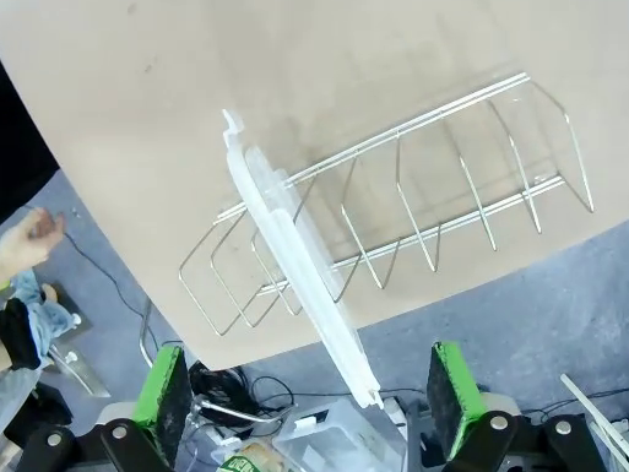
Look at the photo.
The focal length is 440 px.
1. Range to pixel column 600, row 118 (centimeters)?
29.7 centimeters
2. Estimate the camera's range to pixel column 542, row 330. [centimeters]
140.2 centimeters
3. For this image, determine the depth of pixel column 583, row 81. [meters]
0.288 meters
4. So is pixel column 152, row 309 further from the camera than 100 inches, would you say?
No
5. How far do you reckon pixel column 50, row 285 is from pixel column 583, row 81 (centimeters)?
223.4 centimeters
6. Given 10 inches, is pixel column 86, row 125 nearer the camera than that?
No
